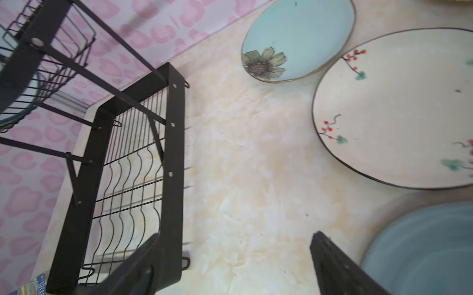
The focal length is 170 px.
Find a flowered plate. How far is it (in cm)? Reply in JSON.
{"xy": [393, 106], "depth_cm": 22.0}
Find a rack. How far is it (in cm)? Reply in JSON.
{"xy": [125, 198], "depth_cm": 40.3}
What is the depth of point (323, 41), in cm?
29.9
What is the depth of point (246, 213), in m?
0.261
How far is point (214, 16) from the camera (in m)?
0.450
